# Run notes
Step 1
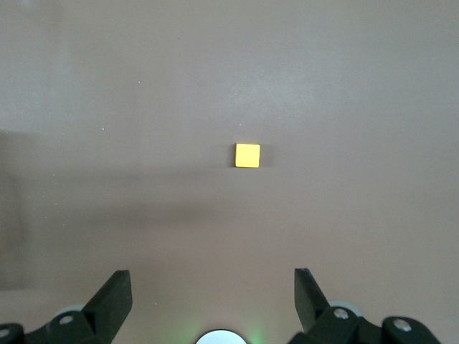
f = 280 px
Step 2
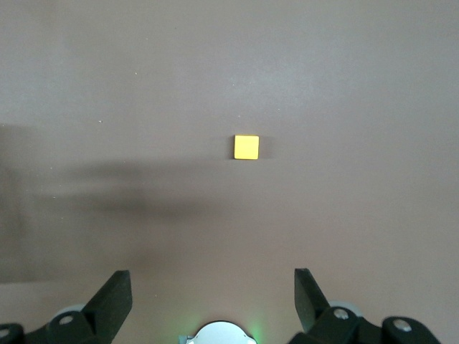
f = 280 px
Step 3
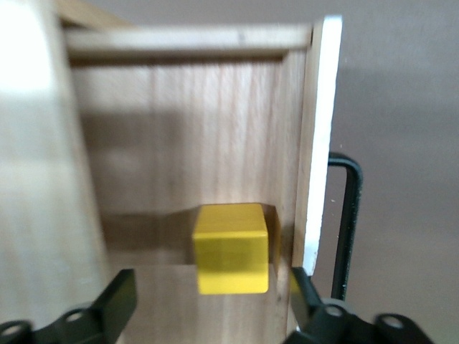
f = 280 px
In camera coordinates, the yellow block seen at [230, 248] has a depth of 16.3 centimetres.
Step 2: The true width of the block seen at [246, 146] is 5.5 centimetres.
